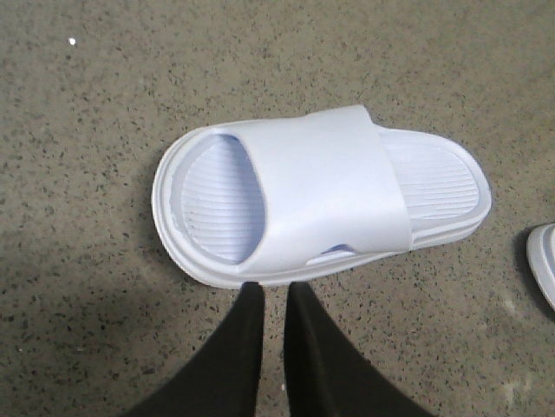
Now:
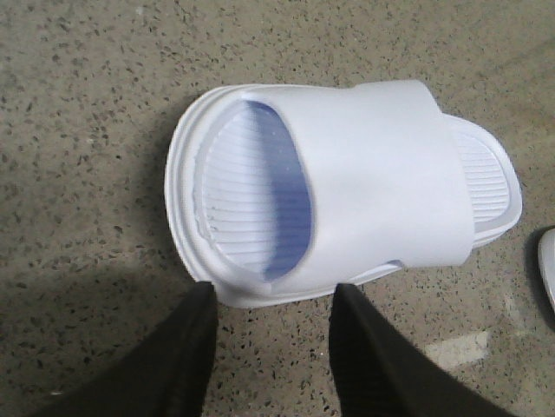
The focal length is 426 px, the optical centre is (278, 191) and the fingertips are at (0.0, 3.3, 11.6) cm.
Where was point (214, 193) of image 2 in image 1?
[192, 202]
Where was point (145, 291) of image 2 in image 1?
[146, 279]
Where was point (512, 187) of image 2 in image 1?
[481, 187]
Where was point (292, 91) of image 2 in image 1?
[253, 124]
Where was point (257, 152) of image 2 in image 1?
[232, 172]
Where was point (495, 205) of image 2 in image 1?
[463, 204]
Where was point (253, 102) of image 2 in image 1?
[225, 135]
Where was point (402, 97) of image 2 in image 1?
[342, 118]
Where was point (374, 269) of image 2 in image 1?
[328, 255]
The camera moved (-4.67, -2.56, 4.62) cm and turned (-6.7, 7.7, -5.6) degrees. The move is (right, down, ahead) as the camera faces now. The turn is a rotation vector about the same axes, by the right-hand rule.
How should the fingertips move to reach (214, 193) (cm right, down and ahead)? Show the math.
Match in image 1: (192, 202)
Lens distortion: small
Corrected for the turn = (192, 202) rotated by (6.7, -7.7, 5.6) degrees = (132, 140)
Shift in x = 132 - 214 = -82 px
Pixels from centre = 132 - 278 = -146 px
Depth = (focal length × move right - pixels from centre × move ahead) / shift = (426 × (-4.67) - (-146) × 4.62) / (-82) = (-1989.42 - (-674.52)) / (-82) = -1314.9 / (-82) = 16.0 cm
Right of the camera = (x - centre x) × depth / focal length = (214 - 278) × 16.0 / 426 = -2.4 cm
Down from the camera = (y - centre y) × depth / focal length = (193 - 191) × 16.0 / 426 = 0.1 cm
From the fingertips = (right, down, depth) - fingertips = (-2.4, 0.1, 16.0) - (0.0, 3.3, 11.6) = (-2.4, -3.2, 4.4) cm
Would the fingertips close on that exact spot? no
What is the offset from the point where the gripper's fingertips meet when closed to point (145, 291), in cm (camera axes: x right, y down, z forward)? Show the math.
Match in image 1: (146, 279)
Lens distortion: small
Corrected for the turn = (146, 279) rotated by (6.7, -7.7, 5.6) degrees = (77, 215)
Shift in y = 215 - 291 = -76 px
Pixels from centre = 215 - 191 = 24 px
Depth = (focal length × move down - pixels from centre × move ahead) / shift = (426 × (-2.56) - 24 × 4.62) / (-76) = (-1090.56 - 110.88) / (-76) = -1201.44 / (-76) = 15.8 cm
Right of the camera = (x - centre x) × depth / focal length = (145 - 278) × 15.8 / 426 = -4.9 cm
Down from the camera = (y - centre y) × depth / focal length = (291 - 191) × 15.8 / 426 = 3.7 cm
From the fingertips = (right, down, depth) - fingertips = (-4.9, 3.7, 15.8) - (0.0, 3.3, 11.6) = (-4.9, 0.4, 4.2) cm
Would the fingertips close on that exact spot? no
